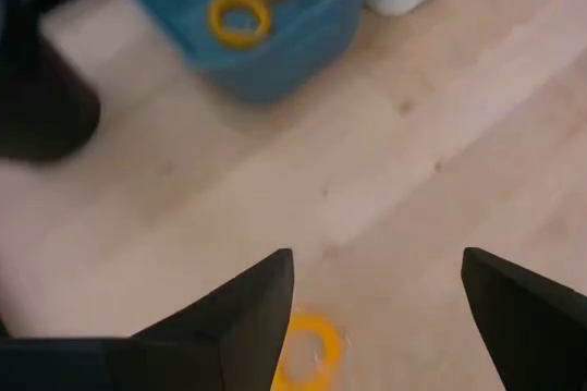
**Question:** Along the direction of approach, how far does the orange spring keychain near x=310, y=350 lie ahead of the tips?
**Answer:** 8.7 centimetres.

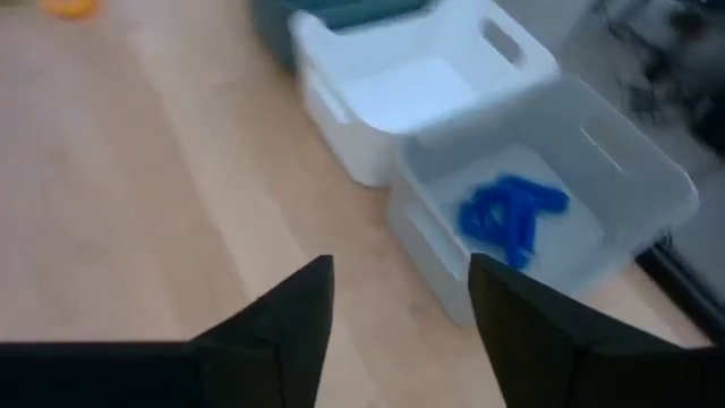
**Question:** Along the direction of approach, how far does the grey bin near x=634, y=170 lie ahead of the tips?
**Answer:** 18.5 centimetres.

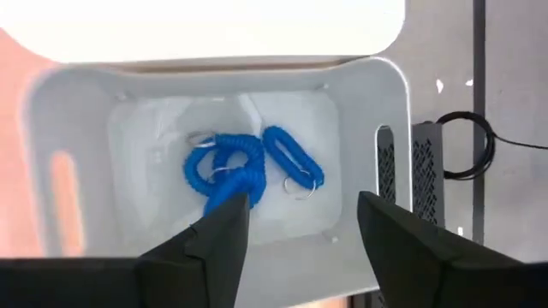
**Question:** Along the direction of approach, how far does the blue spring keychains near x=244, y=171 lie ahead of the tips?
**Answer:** 7.9 centimetres.

